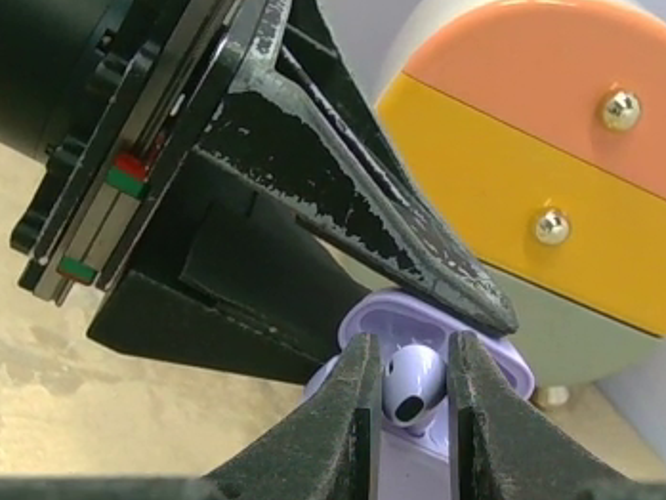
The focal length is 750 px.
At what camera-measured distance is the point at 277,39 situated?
15.3 cm

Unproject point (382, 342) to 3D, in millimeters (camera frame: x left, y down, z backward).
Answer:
(-11, 20, -164)

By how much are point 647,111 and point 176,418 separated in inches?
11.42

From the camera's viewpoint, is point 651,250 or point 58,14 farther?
point 651,250

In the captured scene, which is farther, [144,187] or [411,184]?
[411,184]

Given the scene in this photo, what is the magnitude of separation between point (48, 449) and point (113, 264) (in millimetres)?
222

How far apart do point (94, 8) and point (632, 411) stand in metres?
0.529

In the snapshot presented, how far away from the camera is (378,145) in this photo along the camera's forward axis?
0.188 meters

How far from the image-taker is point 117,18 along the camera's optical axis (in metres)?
0.159

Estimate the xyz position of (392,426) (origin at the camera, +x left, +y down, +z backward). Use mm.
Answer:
(-12, 35, -147)

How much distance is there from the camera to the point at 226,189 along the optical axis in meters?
0.185

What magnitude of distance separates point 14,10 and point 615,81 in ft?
1.004

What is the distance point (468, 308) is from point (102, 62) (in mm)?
88

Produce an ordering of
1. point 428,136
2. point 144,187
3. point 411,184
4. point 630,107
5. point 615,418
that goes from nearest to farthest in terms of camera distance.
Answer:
point 144,187 < point 411,184 < point 630,107 < point 428,136 < point 615,418

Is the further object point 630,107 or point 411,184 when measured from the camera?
point 630,107

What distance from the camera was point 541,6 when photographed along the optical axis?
36.8 centimetres

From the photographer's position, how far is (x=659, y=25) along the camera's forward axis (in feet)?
1.197

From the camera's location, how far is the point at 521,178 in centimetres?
40.6

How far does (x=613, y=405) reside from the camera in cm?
58.2

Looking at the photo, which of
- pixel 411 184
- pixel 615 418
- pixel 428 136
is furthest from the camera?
pixel 615 418

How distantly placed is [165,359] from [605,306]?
1.101 ft

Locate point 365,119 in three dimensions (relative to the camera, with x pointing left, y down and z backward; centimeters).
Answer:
(-0.9, -3.3, -19.0)

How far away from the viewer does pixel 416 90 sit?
394mm
